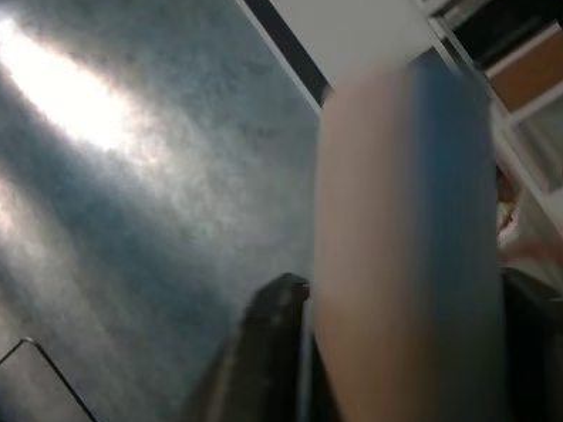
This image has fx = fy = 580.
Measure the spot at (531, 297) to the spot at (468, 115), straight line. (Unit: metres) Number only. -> 0.029
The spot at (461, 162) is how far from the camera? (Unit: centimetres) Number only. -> 8.4
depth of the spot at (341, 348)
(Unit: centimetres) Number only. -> 8.0
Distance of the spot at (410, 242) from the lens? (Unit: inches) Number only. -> 3.1
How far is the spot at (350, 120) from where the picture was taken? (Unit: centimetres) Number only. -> 8.9
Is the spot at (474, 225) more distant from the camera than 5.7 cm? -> Yep
